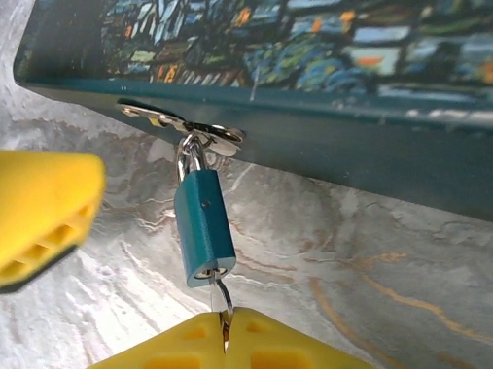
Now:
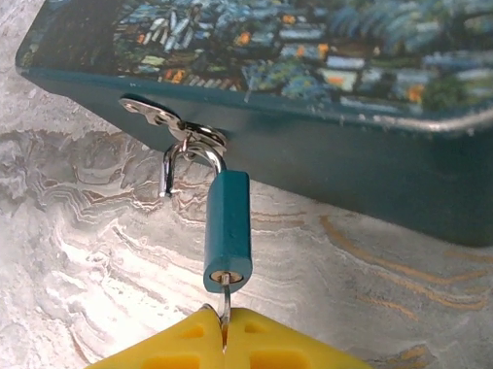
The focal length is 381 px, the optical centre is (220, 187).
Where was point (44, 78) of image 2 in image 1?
moved
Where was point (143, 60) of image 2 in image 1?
moved
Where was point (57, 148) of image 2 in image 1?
[75, 144]
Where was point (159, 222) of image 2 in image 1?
[160, 246]
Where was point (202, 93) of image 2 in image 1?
moved
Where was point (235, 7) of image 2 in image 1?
moved
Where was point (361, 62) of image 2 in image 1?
moved
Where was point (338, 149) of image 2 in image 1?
moved
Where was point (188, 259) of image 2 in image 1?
[182, 293]
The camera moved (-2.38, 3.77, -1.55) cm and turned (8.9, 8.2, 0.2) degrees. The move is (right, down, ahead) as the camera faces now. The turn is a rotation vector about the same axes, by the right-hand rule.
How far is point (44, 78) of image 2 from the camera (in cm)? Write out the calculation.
Match in image 1: it moved, so can't triangulate
Estimated depth ≈ 13.8 cm
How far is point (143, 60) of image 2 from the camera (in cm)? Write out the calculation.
Match in image 1: it moved, so can't triangulate
Estimated depth ≈ 10.5 cm
